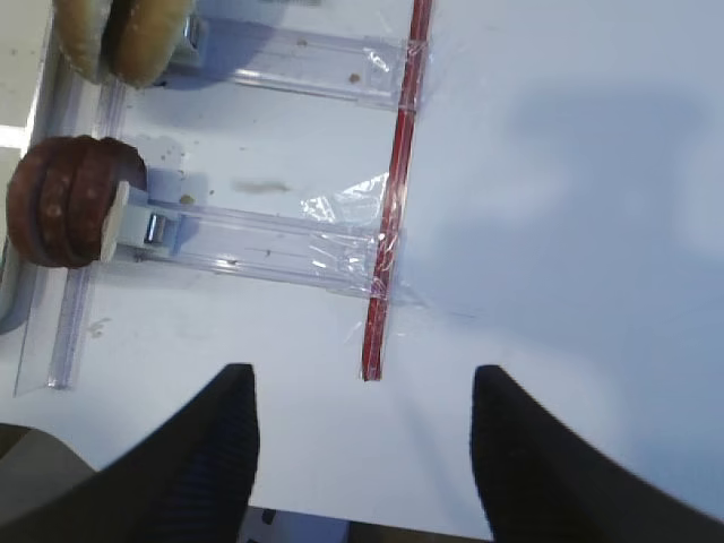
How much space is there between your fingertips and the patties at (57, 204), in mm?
From the end effector fingertips to the patties at (57, 204) it is 197mm.
